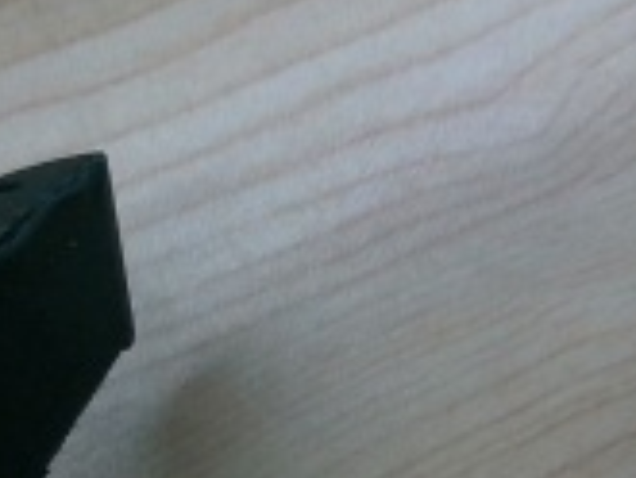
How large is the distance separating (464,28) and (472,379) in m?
0.055

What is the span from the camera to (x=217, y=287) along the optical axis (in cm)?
11.7

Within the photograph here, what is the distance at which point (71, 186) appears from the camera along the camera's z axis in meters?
0.083

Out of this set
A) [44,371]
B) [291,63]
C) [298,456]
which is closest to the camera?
[44,371]

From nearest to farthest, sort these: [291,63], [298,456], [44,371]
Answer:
[44,371] → [298,456] → [291,63]

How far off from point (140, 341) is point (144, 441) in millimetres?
13

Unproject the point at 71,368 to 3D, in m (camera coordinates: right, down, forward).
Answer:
(-0.023, 0.012, 0.084)

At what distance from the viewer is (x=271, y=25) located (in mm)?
132

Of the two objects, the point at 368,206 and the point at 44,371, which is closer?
the point at 44,371

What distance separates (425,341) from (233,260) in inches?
1.13

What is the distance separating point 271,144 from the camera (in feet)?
0.407

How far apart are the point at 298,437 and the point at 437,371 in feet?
0.063

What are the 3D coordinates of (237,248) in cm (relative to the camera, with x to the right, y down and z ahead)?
(-1.1, 0.1, 11.9)

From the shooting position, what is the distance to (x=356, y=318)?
0.369 feet

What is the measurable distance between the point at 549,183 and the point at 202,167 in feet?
0.163

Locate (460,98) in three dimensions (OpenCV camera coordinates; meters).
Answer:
(0.021, -0.021, 0.123)

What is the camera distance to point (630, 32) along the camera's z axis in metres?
0.124

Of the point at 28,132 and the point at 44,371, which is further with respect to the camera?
the point at 28,132

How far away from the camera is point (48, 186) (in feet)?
0.271

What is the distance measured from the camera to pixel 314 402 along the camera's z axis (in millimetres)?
109

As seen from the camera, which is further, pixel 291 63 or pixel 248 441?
pixel 291 63

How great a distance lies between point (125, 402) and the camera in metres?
0.112

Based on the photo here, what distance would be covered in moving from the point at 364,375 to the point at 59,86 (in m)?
0.064
